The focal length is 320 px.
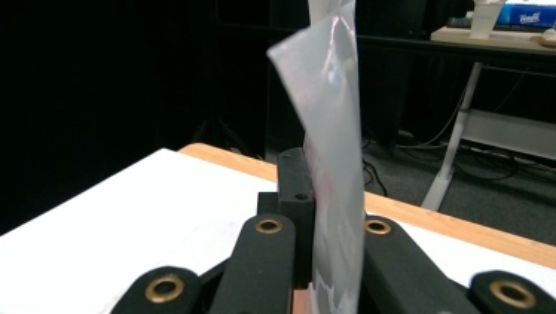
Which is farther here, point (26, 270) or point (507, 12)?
point (507, 12)

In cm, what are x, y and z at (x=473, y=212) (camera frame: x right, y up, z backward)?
(88.7, -25.0, -145.8)

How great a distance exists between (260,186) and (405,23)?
124.8 centimetres

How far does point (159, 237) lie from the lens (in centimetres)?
39.2

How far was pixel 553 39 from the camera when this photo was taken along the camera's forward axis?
90.5 centimetres

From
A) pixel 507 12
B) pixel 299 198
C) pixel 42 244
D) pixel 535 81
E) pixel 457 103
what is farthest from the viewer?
pixel 457 103

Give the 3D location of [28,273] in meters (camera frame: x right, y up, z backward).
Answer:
(-0.274, -0.128, -0.349)

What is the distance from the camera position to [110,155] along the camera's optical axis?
1.036 m

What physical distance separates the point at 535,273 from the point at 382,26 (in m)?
1.353

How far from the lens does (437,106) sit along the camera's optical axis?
5.936 ft

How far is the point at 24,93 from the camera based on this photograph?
30.51 inches

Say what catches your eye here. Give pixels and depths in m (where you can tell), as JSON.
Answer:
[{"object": "silvery pouch", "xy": [332, 119]}, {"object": "tissue box", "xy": [531, 12], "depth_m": 1.062}]

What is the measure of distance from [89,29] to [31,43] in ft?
0.541

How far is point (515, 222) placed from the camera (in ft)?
4.585

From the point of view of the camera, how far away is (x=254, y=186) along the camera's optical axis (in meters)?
0.480

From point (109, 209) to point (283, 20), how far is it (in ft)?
3.835

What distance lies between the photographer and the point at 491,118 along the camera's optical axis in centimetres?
143.2

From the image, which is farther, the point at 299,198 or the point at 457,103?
the point at 457,103
